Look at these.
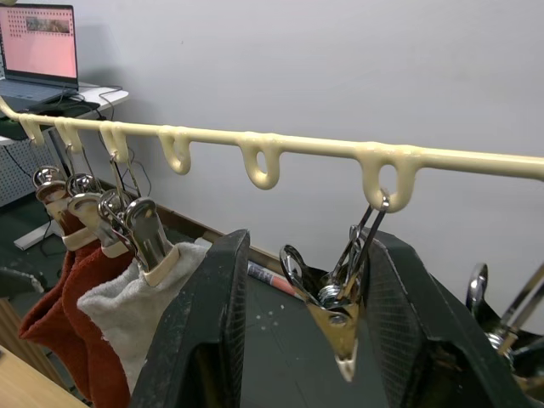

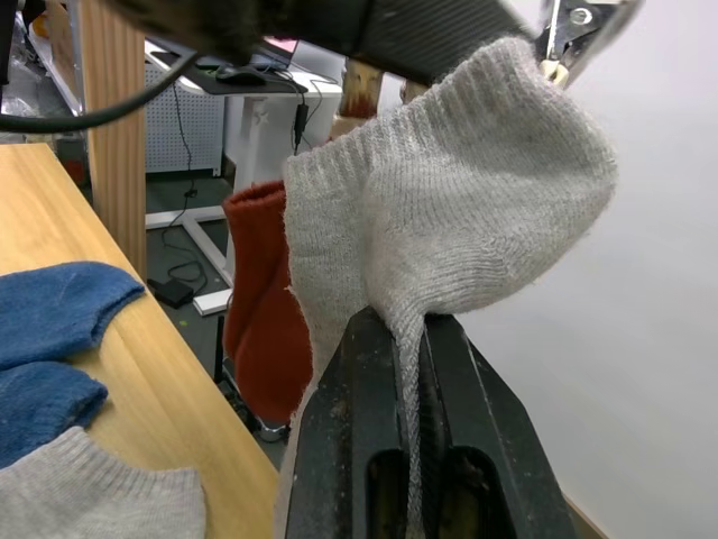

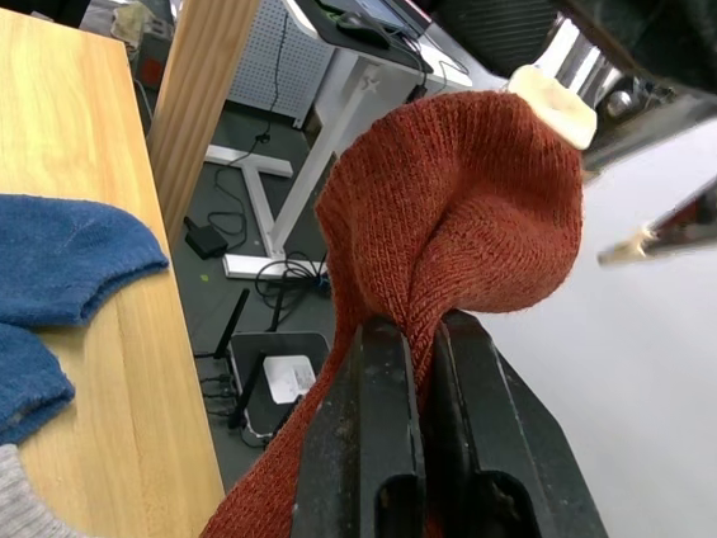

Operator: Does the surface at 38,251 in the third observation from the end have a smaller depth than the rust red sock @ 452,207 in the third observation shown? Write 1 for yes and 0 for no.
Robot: 0
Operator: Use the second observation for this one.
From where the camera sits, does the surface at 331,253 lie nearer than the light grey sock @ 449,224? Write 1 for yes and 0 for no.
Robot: 0
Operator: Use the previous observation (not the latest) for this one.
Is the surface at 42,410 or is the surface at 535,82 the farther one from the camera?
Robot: the surface at 42,410
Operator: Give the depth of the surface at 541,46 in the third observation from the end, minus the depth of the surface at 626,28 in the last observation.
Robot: 0.486 m
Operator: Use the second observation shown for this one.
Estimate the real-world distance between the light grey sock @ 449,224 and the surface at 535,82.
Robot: roughly 0.030 m
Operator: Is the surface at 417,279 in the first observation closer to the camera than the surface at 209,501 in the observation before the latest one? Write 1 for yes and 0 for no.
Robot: 1
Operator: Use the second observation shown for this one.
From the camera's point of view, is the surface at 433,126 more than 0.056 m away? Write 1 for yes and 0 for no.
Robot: 1
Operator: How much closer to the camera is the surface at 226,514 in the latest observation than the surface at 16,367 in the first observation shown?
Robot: 0.211 m
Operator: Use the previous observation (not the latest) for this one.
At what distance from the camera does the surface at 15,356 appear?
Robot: roughly 0.259 m
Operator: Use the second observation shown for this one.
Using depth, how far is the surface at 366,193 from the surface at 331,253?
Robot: roughly 0.017 m
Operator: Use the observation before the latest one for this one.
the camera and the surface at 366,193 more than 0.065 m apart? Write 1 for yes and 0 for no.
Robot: 1
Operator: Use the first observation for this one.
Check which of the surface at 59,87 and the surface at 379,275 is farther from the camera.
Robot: the surface at 59,87
